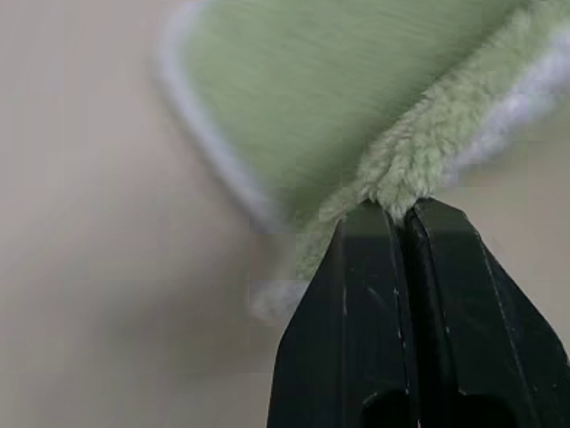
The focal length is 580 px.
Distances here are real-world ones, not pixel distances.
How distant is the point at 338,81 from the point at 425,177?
11.0 centimetres

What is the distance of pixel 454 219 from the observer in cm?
8.0

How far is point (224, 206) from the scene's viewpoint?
0.194 meters

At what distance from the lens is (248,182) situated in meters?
0.193

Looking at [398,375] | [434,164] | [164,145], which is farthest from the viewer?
[164,145]

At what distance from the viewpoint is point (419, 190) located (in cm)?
8.8

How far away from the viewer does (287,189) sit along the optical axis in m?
0.186

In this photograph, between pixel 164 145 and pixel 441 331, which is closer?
pixel 441 331

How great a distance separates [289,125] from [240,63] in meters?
0.035

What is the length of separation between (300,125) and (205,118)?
37 mm

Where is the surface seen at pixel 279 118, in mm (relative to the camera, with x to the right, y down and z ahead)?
(-2, -33, 196)

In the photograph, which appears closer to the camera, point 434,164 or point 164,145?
point 434,164

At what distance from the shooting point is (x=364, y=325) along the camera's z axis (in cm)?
6.5

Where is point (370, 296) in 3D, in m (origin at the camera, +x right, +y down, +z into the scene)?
(0.010, 0.010, 0.068)

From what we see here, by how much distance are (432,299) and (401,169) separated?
0.092 feet

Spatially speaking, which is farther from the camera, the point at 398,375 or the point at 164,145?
the point at 164,145

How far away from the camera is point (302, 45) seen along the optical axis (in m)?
0.202

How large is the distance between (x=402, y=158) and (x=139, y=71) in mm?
163

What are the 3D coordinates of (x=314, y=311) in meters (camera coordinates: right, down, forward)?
(0.004, 0.011, 0.069)

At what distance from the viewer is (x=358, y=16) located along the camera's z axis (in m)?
0.197

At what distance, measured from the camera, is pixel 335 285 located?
7.1cm

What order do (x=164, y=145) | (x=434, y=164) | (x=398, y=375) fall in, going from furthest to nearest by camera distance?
(x=164, y=145) > (x=434, y=164) > (x=398, y=375)
